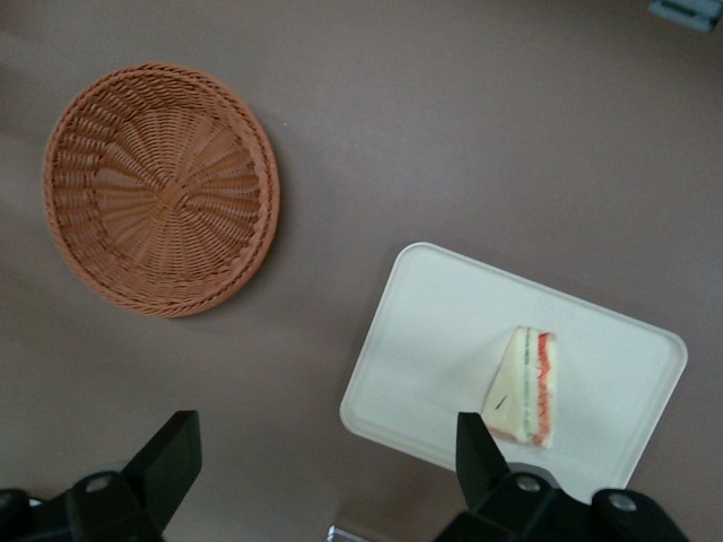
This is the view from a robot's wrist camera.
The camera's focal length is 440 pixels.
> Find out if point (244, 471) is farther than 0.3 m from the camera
yep
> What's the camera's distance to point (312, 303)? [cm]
56.7 cm
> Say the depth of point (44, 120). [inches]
22.3 in
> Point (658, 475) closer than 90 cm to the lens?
yep
